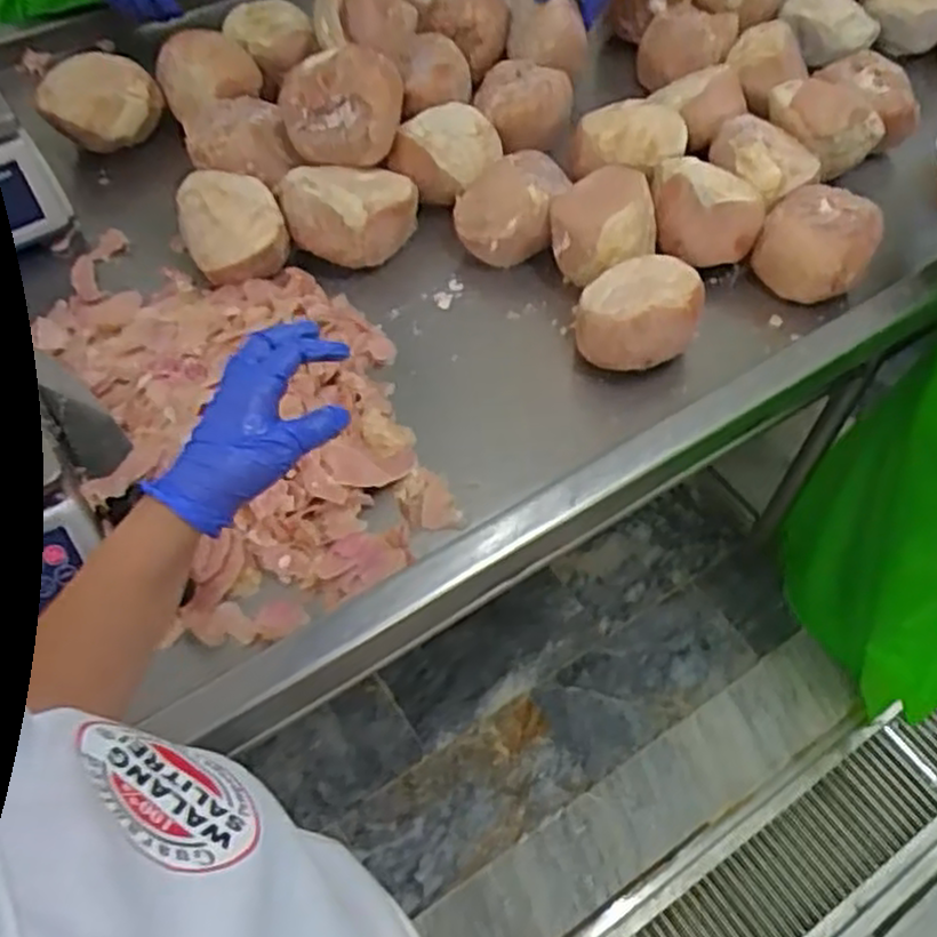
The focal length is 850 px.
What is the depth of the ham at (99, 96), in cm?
106.6
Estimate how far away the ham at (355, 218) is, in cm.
97.8
